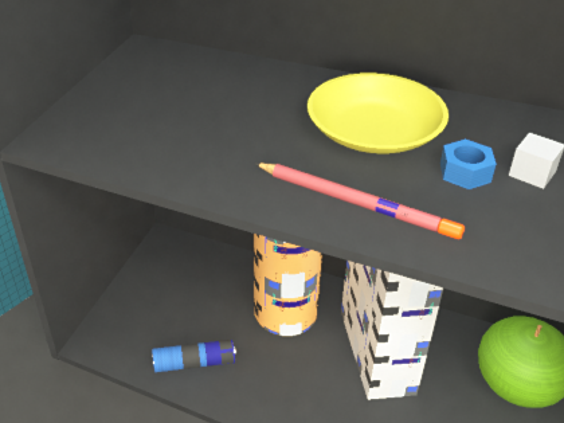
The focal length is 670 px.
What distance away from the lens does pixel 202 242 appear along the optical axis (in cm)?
65.5

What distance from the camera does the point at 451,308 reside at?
0.604 metres

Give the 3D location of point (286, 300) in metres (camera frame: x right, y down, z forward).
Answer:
(0.002, 0.069, 0.542)

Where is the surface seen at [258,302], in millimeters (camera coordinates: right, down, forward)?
(-21, 75, 564)

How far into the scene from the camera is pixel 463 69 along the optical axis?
18.09 inches

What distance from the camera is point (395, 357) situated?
507 millimetres

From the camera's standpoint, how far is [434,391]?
1.796 feet

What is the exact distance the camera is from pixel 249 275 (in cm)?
62.5

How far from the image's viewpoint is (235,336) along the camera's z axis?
0.575 m

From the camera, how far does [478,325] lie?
1.957 feet

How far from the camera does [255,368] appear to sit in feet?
1.813

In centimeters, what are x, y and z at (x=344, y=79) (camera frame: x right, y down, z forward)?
(4.1, -8.7, 45.0)
